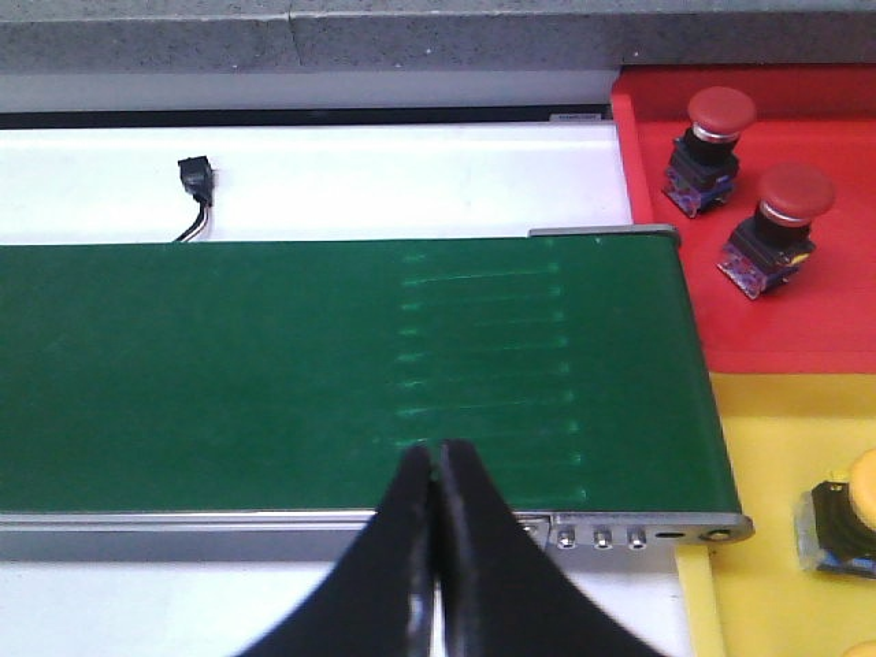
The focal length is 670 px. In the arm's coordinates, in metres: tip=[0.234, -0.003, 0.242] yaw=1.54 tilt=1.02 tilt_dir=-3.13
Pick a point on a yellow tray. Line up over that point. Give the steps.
Yellow tray: pixel (795, 427)
Spot straight below the gripper: below the picture
Error right in the picture ≈ 0.167 m
Error up in the picture ≈ 0.124 m
Picture right, in the arm's axes = (cos(yaw), sin(yaw)) = (cos(1.54), sin(1.54)) = (0.031, 1.000)
Picture up, in the arm's axes = (-sin(yaw), cos(yaw)) = (-1.000, 0.031)
Move = error right * picture right + error up * picture up = 0.167 * (0.031, 1.000) + 0.124 * (-1.000, 0.031) = (-0.119, 0.171) m
Goal = tip + move = (0.234, -0.003) + (-0.119, 0.171) = (0.115, 0.168) m
Length of the move = sqrt((-0.119)^2 + 0.171^2) = 0.208 m
Lined up to begin with (within 0.02 m)? 0.208 >= 0.02, so no
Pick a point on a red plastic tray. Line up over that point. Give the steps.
Red plastic tray: pixel (813, 325)
Spot straight below the gripper: below the picture
Error right in the picture ≈ 0.197 m
Error up in the picture ≈ 0.188 m
Picture right, in the arm's axes = (cos(yaw), sin(yaw)) = (cos(1.54), sin(1.54)) = (0.031, 1.000)
Picture up, in the arm's axes = (-sin(yaw), cos(yaw)) = (-1.000, 0.031)
Move = error right * picture right + error up * picture up = 0.197 * (0.031, 1.000) + 0.188 * (-1.000, 0.031) = (-0.182, 0.203) m
Goal = tip + move = (0.234, -0.003) + (-0.182, 0.203) = (0.052, 0.200) m
Length of the move = sqrt((-0.182)^2 + 0.203^2) = 0.273 m
Lined up to begin with (within 0.02 m)? 0.273 >= 0.02, so no
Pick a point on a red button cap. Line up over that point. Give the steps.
Red button cap: pixel (722, 110)
Spot straight below the gripper: below the picture
Error right in the picture ≈ 0.151 m
Error up in the picture ≈ 0.285 m
Picture right, in the arm's axes = (cos(yaw), sin(yaw)) = (cos(1.54), sin(1.54)) = (0.031, 1.000)
Picture up, in the arm's axes = (-sin(yaw), cos(yaw)) = (-1.000, 0.031)
Move = error right * picture right + error up * picture up = 0.151 * (0.031, 1.000) + 0.285 * (-1.000, 0.031) = (-0.280, 0.160) m
Goal = tip + move = (0.234, -0.003) + (-0.280, 0.160) = (-0.046, 0.157) m
Length of the move = sqrt((-0.280)^2 + 0.160^2) = 0.322 m
Lined up to begin with (within 0.02 m)? 0.322 >= 0.02, so no
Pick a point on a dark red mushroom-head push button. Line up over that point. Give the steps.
Dark red mushroom-head push button: pixel (704, 164)
Spot straight below the gripper: below the picture
Error right in the picture ≈ 0.147 m
Error up in the picture ≈ 0.280 m
Picture right, in the arm's axes = (cos(yaw), sin(yaw)) = (cos(1.54), sin(1.54)) = (0.031, 1.000)
Picture up, in the arm's axes = (-sin(yaw), cos(yaw)) = (-1.000, 0.031)
Move = error right * picture right + error up * picture up = 0.147 * (0.031, 1.000) + 0.280 * (-1.000, 0.031) = (-0.275, 0.156) m
Goal = tip + move = (0.234, -0.003) + (-0.275, 0.156) = (-0.041, 0.153) m
Length of the move = sqrt((-0.275)^2 + 0.156^2) = 0.316 m
Lined up to begin with (within 0.02 m)? 0.316 >= 0.02, so no
